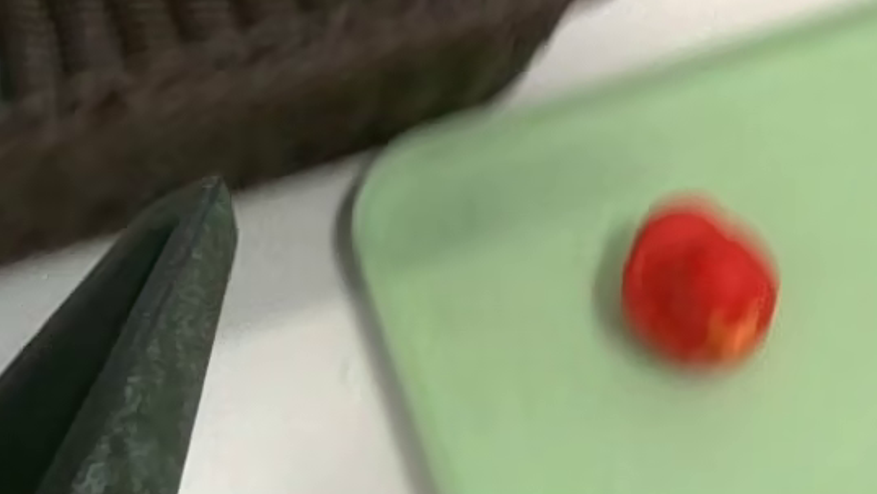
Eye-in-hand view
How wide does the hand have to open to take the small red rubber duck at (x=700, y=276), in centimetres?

4.8 centimetres

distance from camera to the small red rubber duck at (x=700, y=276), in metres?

0.302 metres

